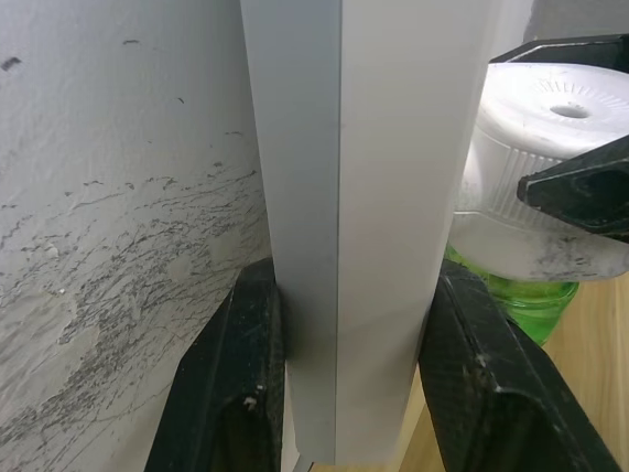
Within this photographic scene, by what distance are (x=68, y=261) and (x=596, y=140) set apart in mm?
110

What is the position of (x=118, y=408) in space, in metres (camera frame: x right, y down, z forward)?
(-0.051, 0.045, 0.111)

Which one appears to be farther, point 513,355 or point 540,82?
point 540,82

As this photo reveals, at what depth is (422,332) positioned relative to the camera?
0.078m

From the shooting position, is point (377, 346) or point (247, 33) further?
point (377, 346)

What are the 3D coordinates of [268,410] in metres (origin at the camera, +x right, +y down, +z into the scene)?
(-0.007, 0.025, 0.062)

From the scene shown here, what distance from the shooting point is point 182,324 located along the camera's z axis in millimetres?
123

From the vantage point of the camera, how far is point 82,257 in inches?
3.42

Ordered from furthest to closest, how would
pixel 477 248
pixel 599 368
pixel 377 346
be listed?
pixel 599 368 > pixel 477 248 > pixel 377 346

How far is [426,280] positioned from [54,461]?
0.303 feet

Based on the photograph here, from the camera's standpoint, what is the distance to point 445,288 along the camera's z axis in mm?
74

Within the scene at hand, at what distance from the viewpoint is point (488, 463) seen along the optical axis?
2.50 inches

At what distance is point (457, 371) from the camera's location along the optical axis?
0.066 metres

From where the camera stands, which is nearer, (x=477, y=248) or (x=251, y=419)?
(x=251, y=419)

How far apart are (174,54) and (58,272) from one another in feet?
0.161

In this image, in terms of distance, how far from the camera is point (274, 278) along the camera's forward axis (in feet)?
0.259

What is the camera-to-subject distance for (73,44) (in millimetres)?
71

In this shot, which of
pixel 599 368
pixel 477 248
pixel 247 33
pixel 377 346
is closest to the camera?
pixel 247 33

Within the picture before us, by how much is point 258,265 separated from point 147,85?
4.2cm

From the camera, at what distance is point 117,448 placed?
0.377 feet

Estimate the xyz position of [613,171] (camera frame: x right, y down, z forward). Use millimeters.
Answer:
(56, -12, 81)

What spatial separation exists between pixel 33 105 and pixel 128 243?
3.6 cm

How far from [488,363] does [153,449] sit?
0.153 ft
